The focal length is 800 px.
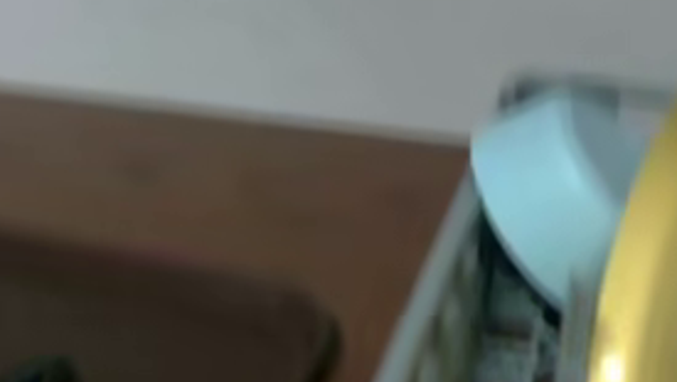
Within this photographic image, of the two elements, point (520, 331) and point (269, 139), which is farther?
point (269, 139)

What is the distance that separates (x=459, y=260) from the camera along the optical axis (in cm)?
32.4

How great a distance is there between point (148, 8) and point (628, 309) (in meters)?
0.479

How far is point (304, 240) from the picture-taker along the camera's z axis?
517mm

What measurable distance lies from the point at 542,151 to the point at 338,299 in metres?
0.157

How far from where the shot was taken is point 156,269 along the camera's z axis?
483 mm

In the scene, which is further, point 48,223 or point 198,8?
point 198,8

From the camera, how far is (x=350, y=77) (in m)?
0.638

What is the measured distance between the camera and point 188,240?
0.519 meters

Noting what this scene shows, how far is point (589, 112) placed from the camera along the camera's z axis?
0.392 meters

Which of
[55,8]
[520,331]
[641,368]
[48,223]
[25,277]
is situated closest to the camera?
[641,368]

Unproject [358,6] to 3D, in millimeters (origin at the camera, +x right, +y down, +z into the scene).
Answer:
(17, -142, 609)

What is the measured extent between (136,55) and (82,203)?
0.174 meters

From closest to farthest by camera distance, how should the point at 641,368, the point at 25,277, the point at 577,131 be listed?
the point at 641,368
the point at 577,131
the point at 25,277

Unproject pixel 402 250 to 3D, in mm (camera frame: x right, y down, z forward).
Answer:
(42, 36, 506)

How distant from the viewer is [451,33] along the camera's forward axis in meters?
0.596

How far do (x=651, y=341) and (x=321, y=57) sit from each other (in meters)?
0.392

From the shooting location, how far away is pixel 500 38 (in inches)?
23.08

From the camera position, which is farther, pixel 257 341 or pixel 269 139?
pixel 269 139

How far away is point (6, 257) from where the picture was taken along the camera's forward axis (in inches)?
19.79

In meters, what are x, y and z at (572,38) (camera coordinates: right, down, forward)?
(0.174, -0.113, 0.569)

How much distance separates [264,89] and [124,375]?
1.023 feet

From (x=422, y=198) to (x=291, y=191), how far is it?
91 millimetres
